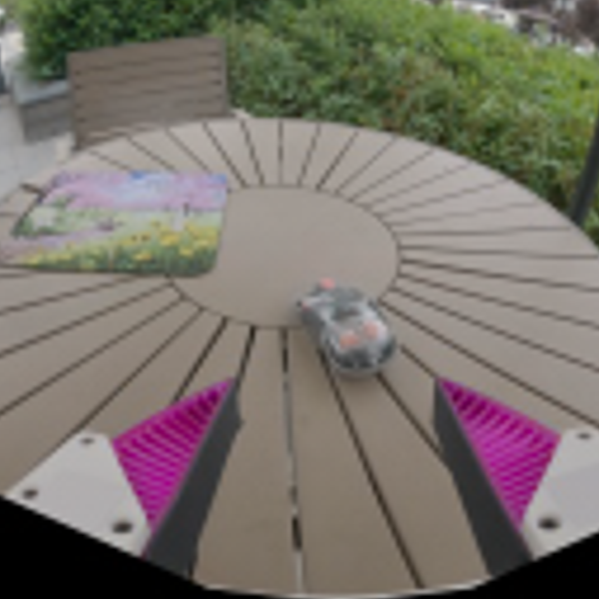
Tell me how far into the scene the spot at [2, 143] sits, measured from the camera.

About 101.4 in.

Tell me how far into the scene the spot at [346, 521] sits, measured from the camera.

About 8.7 in.

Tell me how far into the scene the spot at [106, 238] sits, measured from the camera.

About 16.4 in.

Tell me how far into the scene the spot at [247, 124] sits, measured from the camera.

About 27.9 in.

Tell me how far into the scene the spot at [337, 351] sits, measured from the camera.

About 11.8 in.

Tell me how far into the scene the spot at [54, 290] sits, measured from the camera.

About 13.8 in.

